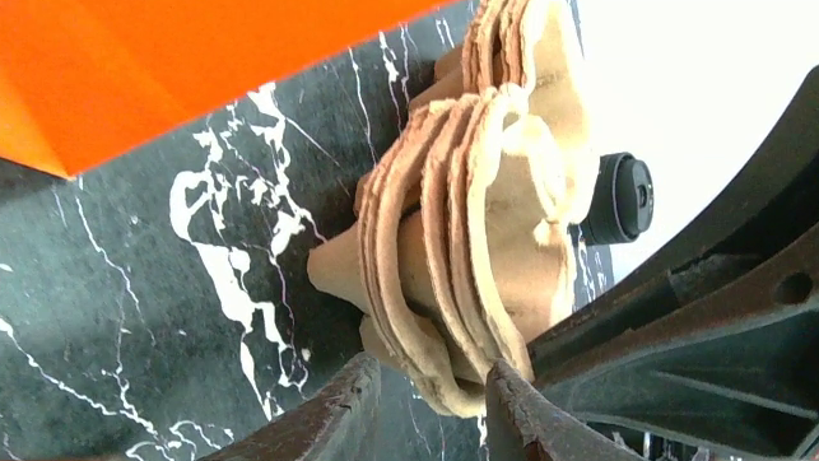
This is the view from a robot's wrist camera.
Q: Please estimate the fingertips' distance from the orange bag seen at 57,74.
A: Distance is 10.3 cm.
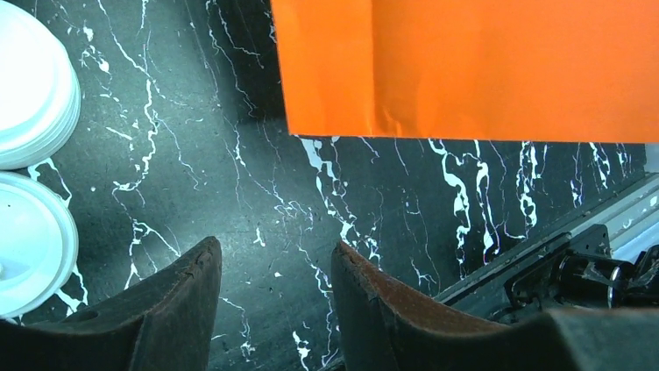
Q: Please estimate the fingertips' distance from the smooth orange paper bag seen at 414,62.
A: Distance is 12.2 cm.
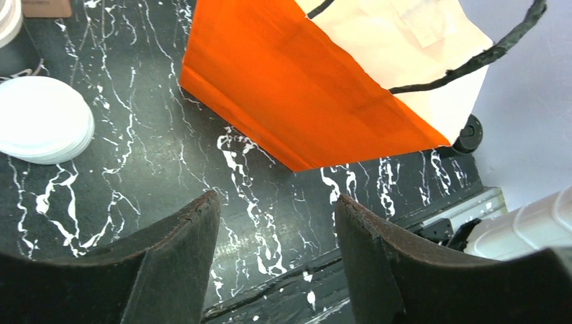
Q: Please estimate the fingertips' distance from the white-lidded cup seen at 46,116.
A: Distance is 28.5 cm.
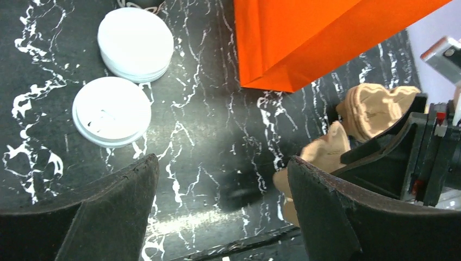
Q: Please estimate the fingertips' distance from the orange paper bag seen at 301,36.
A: Distance is 19.3 cm.
